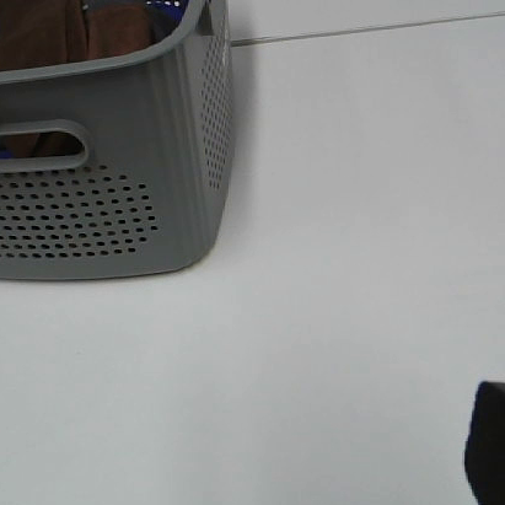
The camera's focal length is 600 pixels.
> Left or right: which way must the jaws travel to line up with the grey basket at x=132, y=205?
For the grey basket, it's left.
> Is the gripper going to be short of the grey basket even after moving 10 cm in the direction it points? (yes/no)
yes
